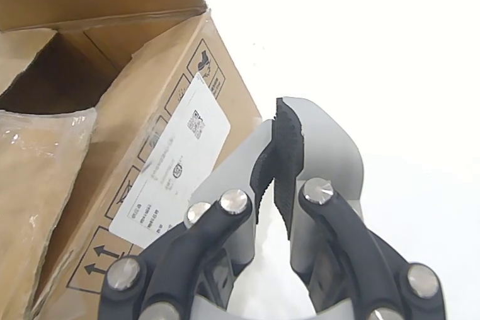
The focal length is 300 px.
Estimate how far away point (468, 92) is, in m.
0.32
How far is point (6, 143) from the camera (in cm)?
18.1
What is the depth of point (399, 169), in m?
0.30
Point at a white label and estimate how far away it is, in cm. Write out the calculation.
Position in the image: (182, 157)
Edges: (134, 244), (215, 100)
Size in the image = sqrt((215 - 134)^2 + (244 - 100)^2) = 165 px
Real size: about 12.0 cm
Depth = focal length * real size / size in the image = 300 * 12.0 / 165 = 21.8 cm
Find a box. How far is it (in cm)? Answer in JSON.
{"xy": [102, 23], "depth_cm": 27.7}
